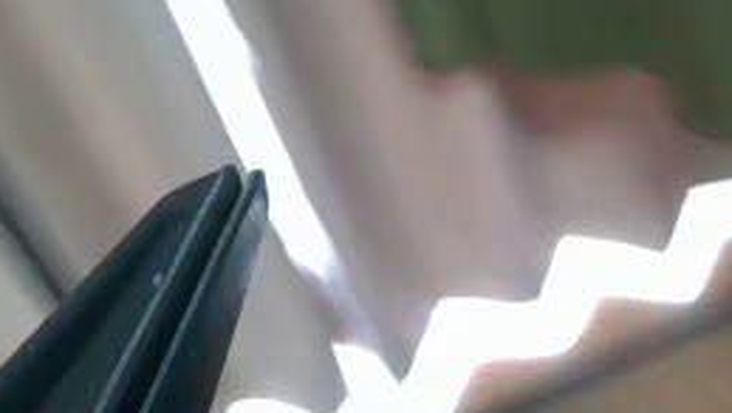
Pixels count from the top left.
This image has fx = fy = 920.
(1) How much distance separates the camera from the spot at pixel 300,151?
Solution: About 854 mm from the camera.
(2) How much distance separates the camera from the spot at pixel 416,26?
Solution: About 784 mm from the camera.
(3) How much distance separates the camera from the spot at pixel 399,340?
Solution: About 1014 mm from the camera.
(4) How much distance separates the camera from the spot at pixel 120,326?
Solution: About 156 mm from the camera.
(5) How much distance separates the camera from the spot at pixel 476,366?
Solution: About 1077 mm from the camera.
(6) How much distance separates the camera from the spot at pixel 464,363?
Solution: About 1075 mm from the camera.
